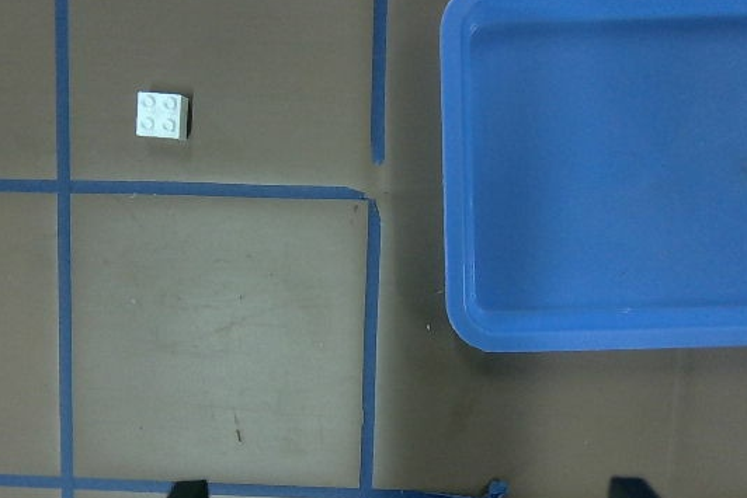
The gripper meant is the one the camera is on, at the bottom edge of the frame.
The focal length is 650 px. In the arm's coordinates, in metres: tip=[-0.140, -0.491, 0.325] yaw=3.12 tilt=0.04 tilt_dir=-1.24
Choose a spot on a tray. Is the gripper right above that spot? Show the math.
Tray: pixel (625, 110)
Spot straight below the gripper: (388, 294)
Gap right in the picture ~ 0.178 m
Gap up in the picture ~ 0.137 m
Picture right, in the arm's axes = (cos(yaw), sin(yaw)) = (cos(3.12), sin(3.12)) = (-1.000, 0.022)
Picture up, in the arm's axes = (-sin(yaw), cos(yaw)) = (-0.022, -1.000)
Move = gap right * picture right + gap up * picture up = 0.178 * (-1.000, 0.022) + 0.137 * (-0.022, -1.000) = (-0.181, -0.133) m
Target = tip + move = (-0.140, -0.491) + (-0.181, -0.133) = (-0.321, -0.624) m
Length of the move = sqrt((-0.181)**2 + (-0.133)**2) = 0.225 m
Lined up (within 0.02 m)? 0.225 >= 0.02, so no
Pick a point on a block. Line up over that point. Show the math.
Block: pixel (159, 110)
Spot straight below the gripper: (388, 294)
Gap right in the picture ~ -0.166 m
Gap up in the picture ~ 0.141 m
Picture right, in the arm's axes = (cos(yaw), sin(yaw)) = (cos(3.12), sin(3.12)) = (-1.000, 0.022)
Picture up, in the arm's axes = (-sin(yaw), cos(yaw)) = (-0.022, -1.000)
Move = gap right * picture right + gap up * picture up = -0.166 * (-1.000, 0.022) + 0.141 * (-0.022, -1.000) = (0.163, -0.145) m
Target = tip + move = (-0.140, -0.491) + (0.163, -0.145) = (0.023, -0.636) m
Length of the move = sqrt(0.163**2 + (-0.145)**2) = 0.218 m
Already lined up (within 0.02 m)? 0.218 >= 0.02, so no
